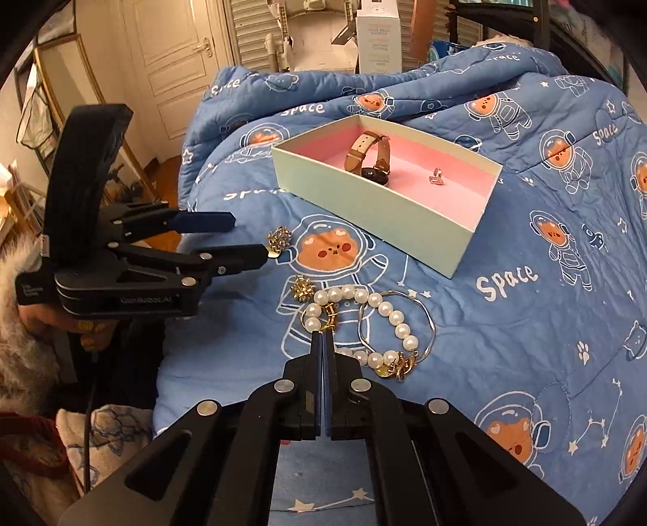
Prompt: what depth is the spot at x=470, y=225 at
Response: 20.9 cm

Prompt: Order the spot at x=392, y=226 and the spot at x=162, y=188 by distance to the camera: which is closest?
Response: The spot at x=392, y=226

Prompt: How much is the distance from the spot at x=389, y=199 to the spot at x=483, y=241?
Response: 10.7 cm

